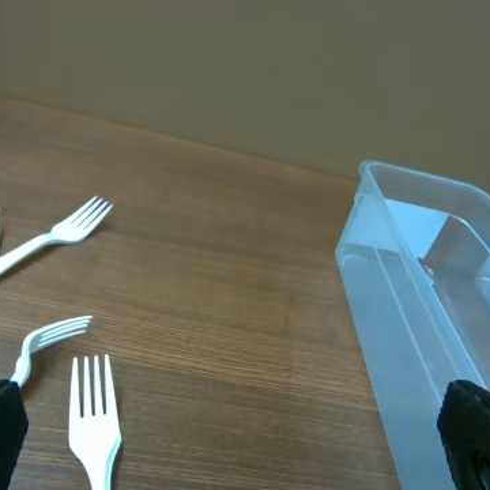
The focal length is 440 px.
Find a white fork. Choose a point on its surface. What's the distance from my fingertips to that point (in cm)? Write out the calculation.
Where the fingertips would meet: pixel (232, 402), depth ~ 9.5 cm
White fork: pixel (94, 429), depth ~ 24.2 cm
Ahead = object depth - fingertip depth = 24.2 - 9.5 = 14.7 cm
Right of the fingertips ~ -7.7 cm
Down from the fingertips ~ 6.7 cm
Straight-line distance = sqrt(ahead**2 + right**2 + down**2) = sqrt(14.7**2 + (-7.7)**2 + 6.7**2) = 17.9 cm
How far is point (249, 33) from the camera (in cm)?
52.5
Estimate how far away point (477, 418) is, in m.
0.08
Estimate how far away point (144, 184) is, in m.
0.48
